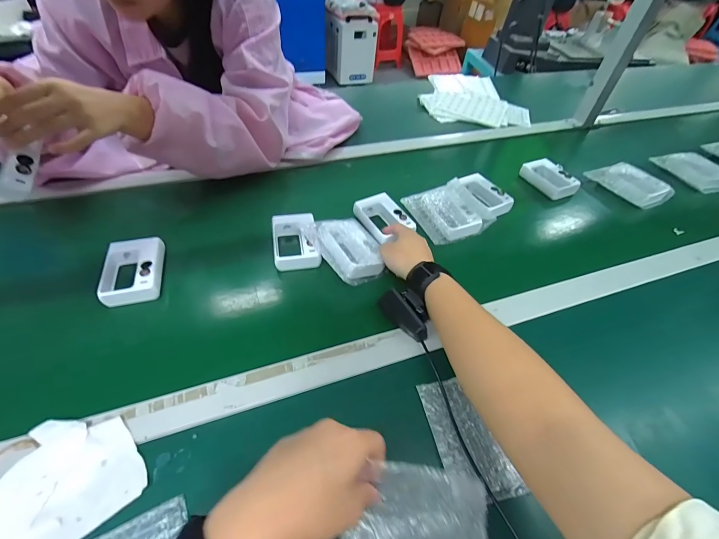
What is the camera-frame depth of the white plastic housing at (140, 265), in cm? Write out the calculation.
Edge pixels: (130, 239), (130, 304)
True size across the line of sight ~ 8.8 cm
Size in pixels = 304 - 239 = 65 px
Focal length ~ 340 px
Distance = focal length * true size / size in pixels = 340 * 8.8 / 65 = 46.0 cm
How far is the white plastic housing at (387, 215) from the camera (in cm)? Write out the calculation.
Edge pixels: (353, 204), (416, 229)
True size across the line of sight ~ 10.9 cm
Size in pixels = sqrt((416 - 353)**2 + (229 - 204)**2) = 68 px
Distance = focal length * true size / size in pixels = 340 * 10.9 / 68 = 54.5 cm
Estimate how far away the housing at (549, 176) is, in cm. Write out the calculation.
Edge pixels: (527, 162), (572, 195)
True size across the line of sight ~ 11.1 cm
Size in pixels = sqrt((572 - 527)**2 + (195 - 162)**2) = 56 px
Distance = focal length * true size / size in pixels = 340 * 11.1 / 56 = 67.4 cm
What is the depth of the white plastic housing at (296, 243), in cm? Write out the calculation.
Edge pixels: (296, 213), (296, 270)
True size across the line of sight ~ 8.6 cm
Size in pixels = 270 - 213 = 57 px
Distance = focal length * true size / size in pixels = 340 * 8.6 / 57 = 51.3 cm
